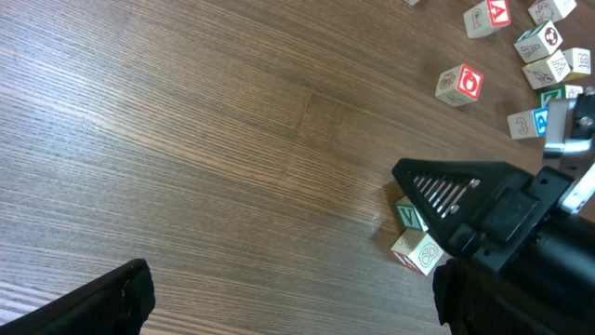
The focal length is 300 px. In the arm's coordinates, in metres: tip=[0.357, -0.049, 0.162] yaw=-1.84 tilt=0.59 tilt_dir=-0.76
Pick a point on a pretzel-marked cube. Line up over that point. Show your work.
Pretzel-marked cube: at (461, 79)
Going straight down, the gripper lands at: (236, 218)
Offset right in the picture ≈ 0.218 m
Offset up in the picture ≈ 0.137 m
Picture right, in the arm's axes = (cos(yaw), sin(yaw)) = (cos(-1.84), sin(-1.84)) = (-0.266, -0.964)
Picture up, in the arm's axes = (-sin(yaw), cos(yaw)) = (0.964, -0.266)
Move = offset right × picture right + offset up × picture up = 0.218 × (-0.266, -0.964) + 0.137 × (0.964, -0.266) = (0.074, -0.247) m
Target = tip + move = (0.357, -0.049) + (0.074, -0.247) = (0.431, -0.296) m
Distance to move = √(0.074² + (-0.247)²) = 0.258 m
Lined up already (within 0.02 m)? 0.258 ≥ 0.02, so no
